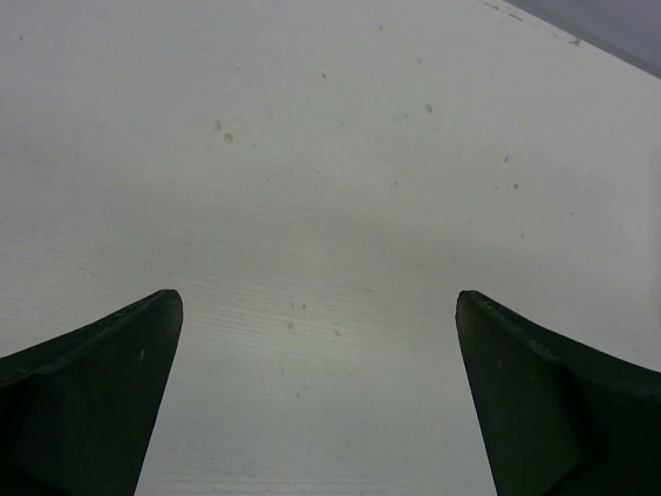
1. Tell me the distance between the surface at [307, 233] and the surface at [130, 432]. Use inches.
8.8 inches
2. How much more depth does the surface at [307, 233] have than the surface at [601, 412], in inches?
10.3 inches
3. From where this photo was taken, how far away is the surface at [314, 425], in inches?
11.8 inches
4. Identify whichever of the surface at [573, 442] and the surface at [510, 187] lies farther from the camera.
the surface at [510, 187]
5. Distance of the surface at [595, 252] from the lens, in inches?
17.2 inches
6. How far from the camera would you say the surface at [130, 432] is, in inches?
4.5 inches
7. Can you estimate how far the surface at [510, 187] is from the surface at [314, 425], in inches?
10.7 inches
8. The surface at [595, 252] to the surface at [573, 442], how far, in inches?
16.7 inches
